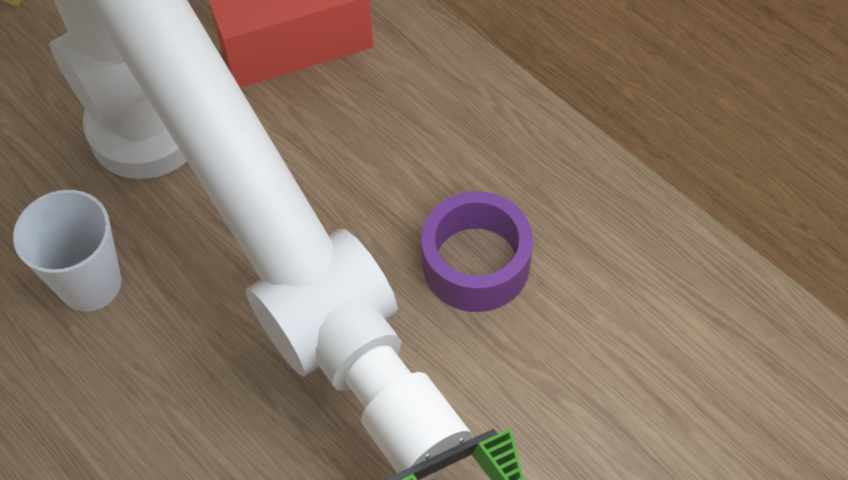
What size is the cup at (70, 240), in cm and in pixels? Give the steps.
Real span: about 11.1 cm
Edges: (32, 202), (119, 288)
Apparent span = sqrt((119 - 32)^2 + (288 - 202)^2) = 122 px
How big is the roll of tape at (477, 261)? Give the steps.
Real span: about 11.0 cm
Edges: (477, 191), (477, 311)
Apparent span = 311 - 191 = 120 px
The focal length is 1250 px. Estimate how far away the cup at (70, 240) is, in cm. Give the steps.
Distance = focal length * real span / apparent span = 1250 * 11.1 / 122 = 113.7 cm
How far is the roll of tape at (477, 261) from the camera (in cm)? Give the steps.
Distance = focal length * real span / apparent span = 1250 * 11.0 / 120 = 114.6 cm
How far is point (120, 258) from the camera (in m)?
1.177
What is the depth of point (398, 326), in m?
1.136
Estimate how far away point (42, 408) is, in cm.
110.3
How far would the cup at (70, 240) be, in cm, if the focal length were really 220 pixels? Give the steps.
Distance = focal length * real span / apparent span = 220 * 11.1 / 122 = 20.0 cm
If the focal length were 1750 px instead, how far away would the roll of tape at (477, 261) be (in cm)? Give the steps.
Distance = focal length * real span / apparent span = 1750 * 11.0 / 120 = 160.4 cm
